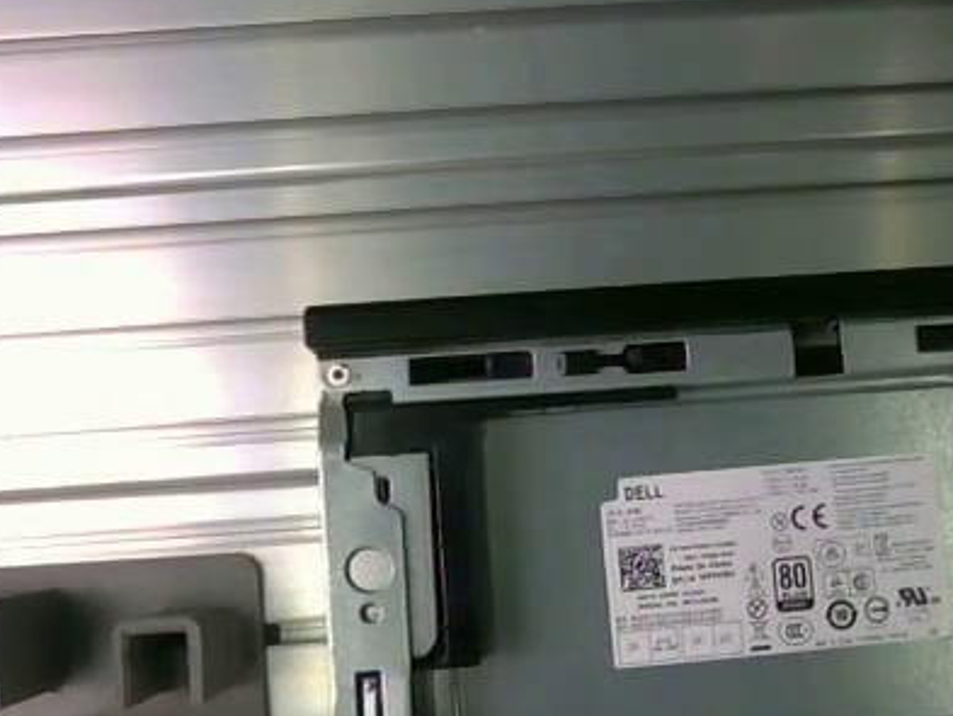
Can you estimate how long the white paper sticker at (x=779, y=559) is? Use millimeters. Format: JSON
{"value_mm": 76}

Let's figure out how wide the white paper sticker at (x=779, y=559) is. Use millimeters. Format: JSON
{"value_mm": 42}

